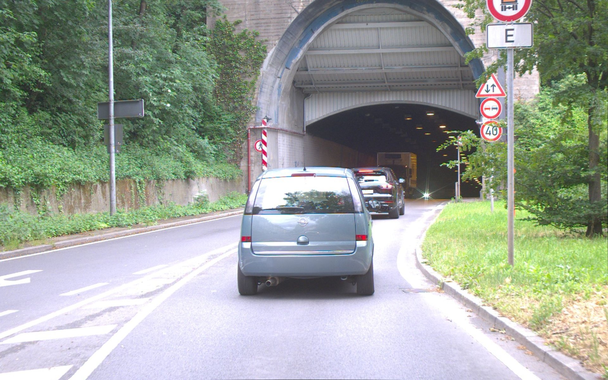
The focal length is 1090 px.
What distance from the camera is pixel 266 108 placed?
51796mm

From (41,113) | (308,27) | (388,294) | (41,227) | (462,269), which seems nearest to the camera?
(388,294)

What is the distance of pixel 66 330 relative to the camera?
10.7m

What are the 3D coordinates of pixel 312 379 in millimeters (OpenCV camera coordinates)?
(81, 1450, 8197)

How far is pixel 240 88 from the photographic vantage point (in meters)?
51.9

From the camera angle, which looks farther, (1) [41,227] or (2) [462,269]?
(1) [41,227]

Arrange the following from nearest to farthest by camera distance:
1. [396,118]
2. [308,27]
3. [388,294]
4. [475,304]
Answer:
[475,304]
[388,294]
[308,27]
[396,118]

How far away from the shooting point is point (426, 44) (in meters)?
54.6

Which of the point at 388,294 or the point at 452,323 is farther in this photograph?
the point at 388,294

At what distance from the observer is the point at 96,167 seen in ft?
101

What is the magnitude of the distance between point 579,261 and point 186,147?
29.1m

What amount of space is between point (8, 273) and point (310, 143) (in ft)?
141

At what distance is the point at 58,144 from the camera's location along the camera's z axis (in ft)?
97.5

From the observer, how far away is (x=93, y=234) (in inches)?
1000

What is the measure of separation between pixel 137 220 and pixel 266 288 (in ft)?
57.2

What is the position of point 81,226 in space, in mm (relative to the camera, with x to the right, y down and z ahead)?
(-5293, 976, 26093)

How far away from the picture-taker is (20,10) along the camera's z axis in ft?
93.2

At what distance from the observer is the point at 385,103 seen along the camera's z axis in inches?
2360

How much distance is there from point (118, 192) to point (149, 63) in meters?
5.54

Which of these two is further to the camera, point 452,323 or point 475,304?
point 475,304

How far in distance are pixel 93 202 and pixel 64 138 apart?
3.02 meters

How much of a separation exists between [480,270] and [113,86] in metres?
23.6

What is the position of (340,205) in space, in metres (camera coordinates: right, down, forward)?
(0.46, 0.22, 12.68)
